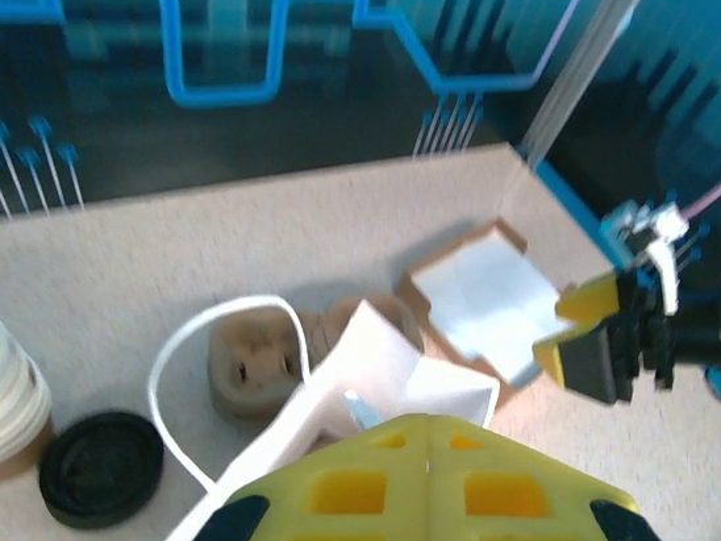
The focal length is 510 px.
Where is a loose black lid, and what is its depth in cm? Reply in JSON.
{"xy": [101, 465], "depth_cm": 43.5}
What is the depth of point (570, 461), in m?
0.616
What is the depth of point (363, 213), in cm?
78.0
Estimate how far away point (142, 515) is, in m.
0.454
